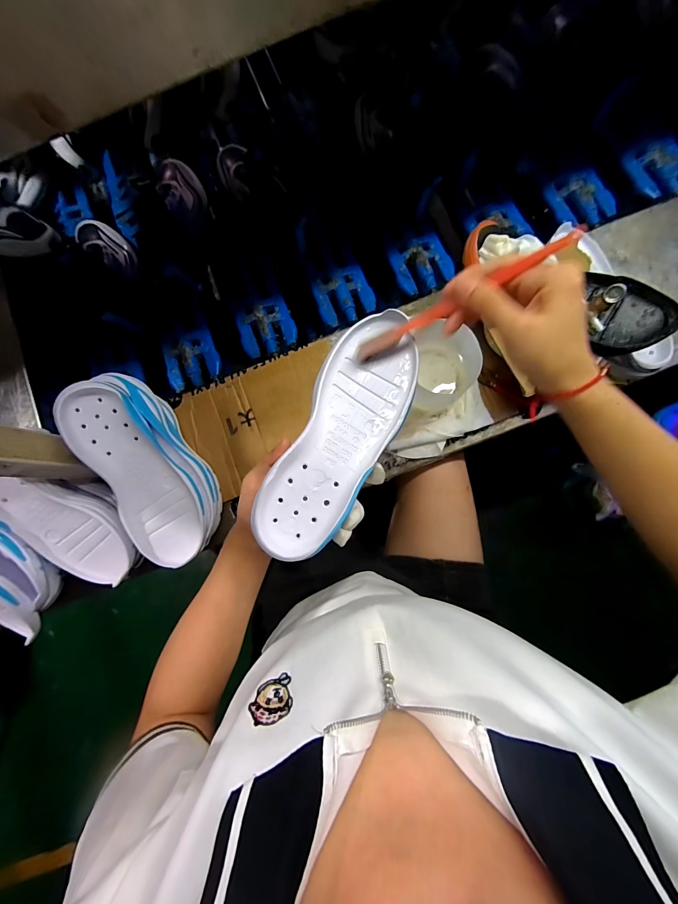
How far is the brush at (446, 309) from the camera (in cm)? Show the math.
Edge pixels: (356, 358), (585, 228)
Real size parallel to the image plane ≈ 21.3 cm
Size in pixels = √((585 − 356)² + (358 − 228)²) = 263 px
Focal length ≈ 320 px
Distance from the camera = focal length × real size ÷ size in pixels = 320 × 21.3 ÷ 263 = 25.9 cm
